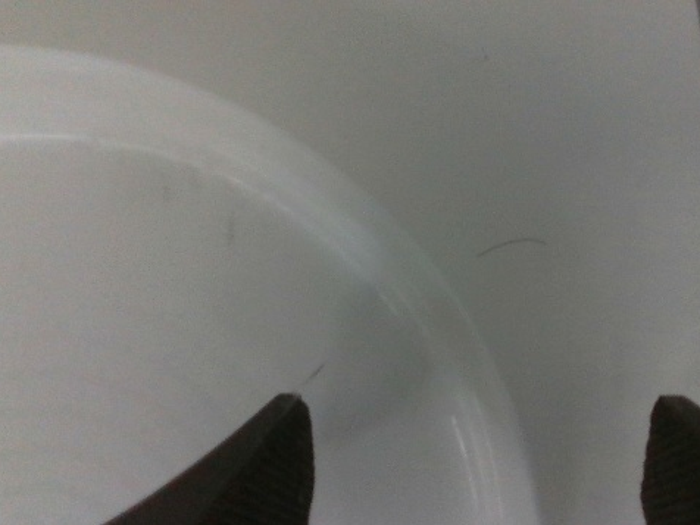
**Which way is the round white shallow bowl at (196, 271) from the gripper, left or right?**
Left

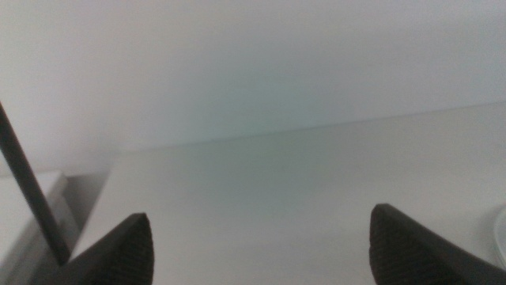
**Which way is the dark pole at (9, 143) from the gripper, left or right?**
Left

